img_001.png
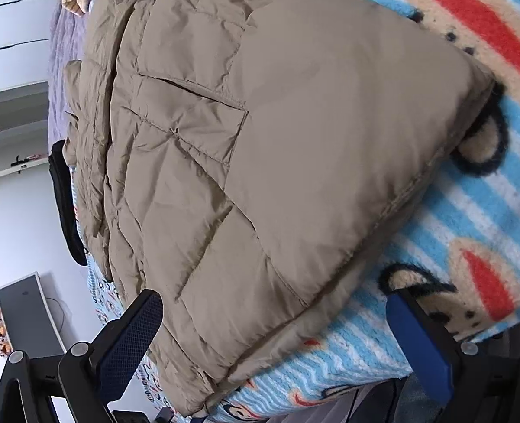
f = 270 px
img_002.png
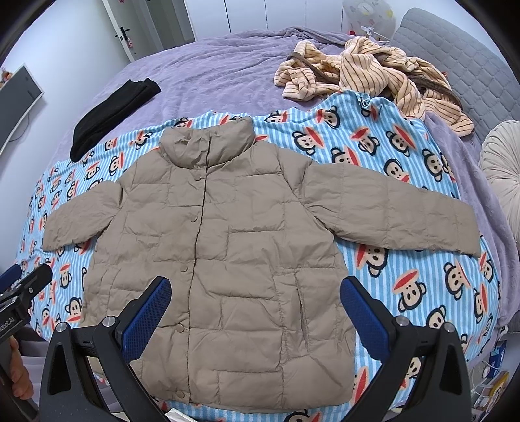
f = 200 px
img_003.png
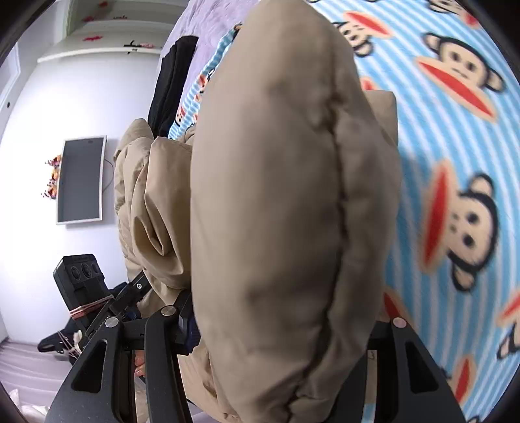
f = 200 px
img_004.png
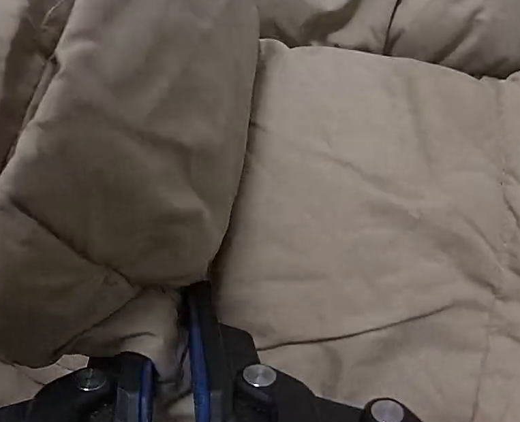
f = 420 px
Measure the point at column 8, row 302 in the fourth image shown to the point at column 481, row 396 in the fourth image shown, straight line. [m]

0.116 m

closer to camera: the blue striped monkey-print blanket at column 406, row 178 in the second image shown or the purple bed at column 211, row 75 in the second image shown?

Closer: the blue striped monkey-print blanket

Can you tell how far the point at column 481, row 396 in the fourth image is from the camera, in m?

0.094 m.

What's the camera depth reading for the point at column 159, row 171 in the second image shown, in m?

Depth: 0.419 m.

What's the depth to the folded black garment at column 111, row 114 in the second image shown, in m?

Close to 0.552 m.

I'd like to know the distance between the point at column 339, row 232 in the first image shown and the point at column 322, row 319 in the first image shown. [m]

It's about 0.059 m.

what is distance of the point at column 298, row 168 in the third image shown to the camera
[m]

0.046 m.

